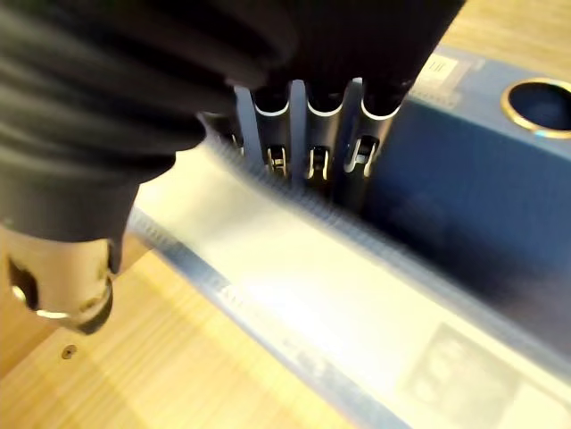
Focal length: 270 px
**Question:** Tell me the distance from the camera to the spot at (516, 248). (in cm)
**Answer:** 13.7 cm

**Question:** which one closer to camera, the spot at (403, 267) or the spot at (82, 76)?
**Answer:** the spot at (82, 76)

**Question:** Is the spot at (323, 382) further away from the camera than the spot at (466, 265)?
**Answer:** nope

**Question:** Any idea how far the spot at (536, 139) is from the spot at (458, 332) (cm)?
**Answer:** 8.0 cm

